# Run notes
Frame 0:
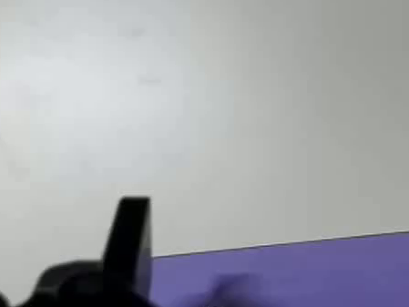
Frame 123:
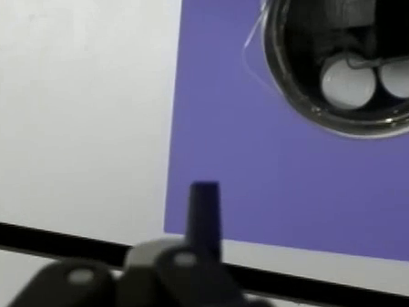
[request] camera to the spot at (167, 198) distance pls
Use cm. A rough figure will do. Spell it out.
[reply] thirty-nine centimetres
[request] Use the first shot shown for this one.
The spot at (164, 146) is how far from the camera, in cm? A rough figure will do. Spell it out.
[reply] fifty-six centimetres
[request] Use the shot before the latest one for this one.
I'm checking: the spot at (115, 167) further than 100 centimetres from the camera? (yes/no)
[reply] no
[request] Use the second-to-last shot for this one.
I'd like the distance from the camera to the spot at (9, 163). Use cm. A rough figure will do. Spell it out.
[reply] fifty-seven centimetres
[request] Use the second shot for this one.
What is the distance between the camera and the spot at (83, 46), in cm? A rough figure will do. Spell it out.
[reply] thirty-six centimetres
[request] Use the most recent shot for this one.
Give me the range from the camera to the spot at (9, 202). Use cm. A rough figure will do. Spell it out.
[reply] forty centimetres
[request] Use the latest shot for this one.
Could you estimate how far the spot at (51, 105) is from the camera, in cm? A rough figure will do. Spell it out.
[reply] thirty-eight centimetres
